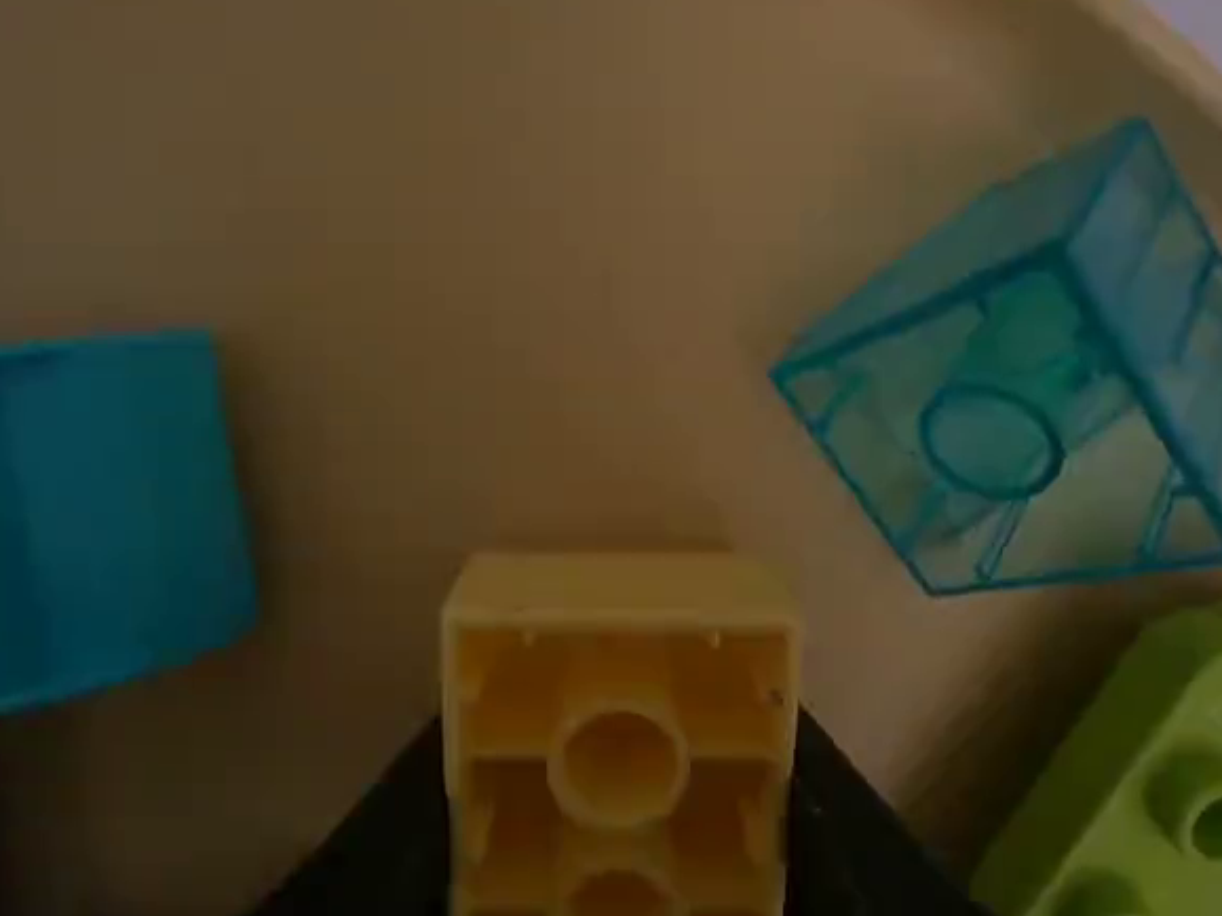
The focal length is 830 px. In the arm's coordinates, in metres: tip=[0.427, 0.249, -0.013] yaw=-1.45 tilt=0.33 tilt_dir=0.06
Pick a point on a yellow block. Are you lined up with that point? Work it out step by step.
Yellow block: pixel (619, 750)
Where the gripper would land: (619, 752)
Offset right in the image ≈ -0.001 m
Offset up in the image ≈ 0.009 m
Image right, in the arm's axes = (cos(yaw), sin(yaw)) = (cos(-1.45), sin(-1.45)) = (0.121, -0.993)
Image up, in the arm's axes = (-sin(yaw), cos(yaw)) = (0.993, 0.121)
Move = offset right × image right + offset up × image up = -0.001 × (0.121, -0.993) + 0.009 × (0.993, 0.121) = (0.009, 0.002) m
Target = tip + move = (0.427, 0.249) + (0.009, 0.002) = (0.436, 0.251) m
Length of the move = √(0.009² + 0.002²) = 0.009 m
Lined up (within 0.02 m)? 0.009 < 0.02, so yes
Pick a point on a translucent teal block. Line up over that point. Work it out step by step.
Translucent teal block: pixel (1041, 391)
Where the gripper would land: (619, 752)
Offset right in the image ≈ 0.040 m
Offset up in the image ≈ 0.041 m
Image right, in the arm's axes = (cos(yaw), sin(yaw)) = (cos(-1.45), sin(-1.45)) = (0.121, -0.993)
Image up, in the arm's axes = (-sin(yaw), cos(yaw)) = (0.993, 0.121)
Move = offset right × image right + offset up × image up = 0.040 × (0.121, -0.993) + 0.041 × (0.993, 0.121) = (0.046, -0.035) m
Target = tip + move = (0.427, 0.249) + (0.046, -0.035) = (0.473, 0.214) m
Length of the move = √(0.046² + (-0.035)²) = 0.058 m
Lined up before the move (within 0.02 m)? 0.058 ≥ 0.02, so no
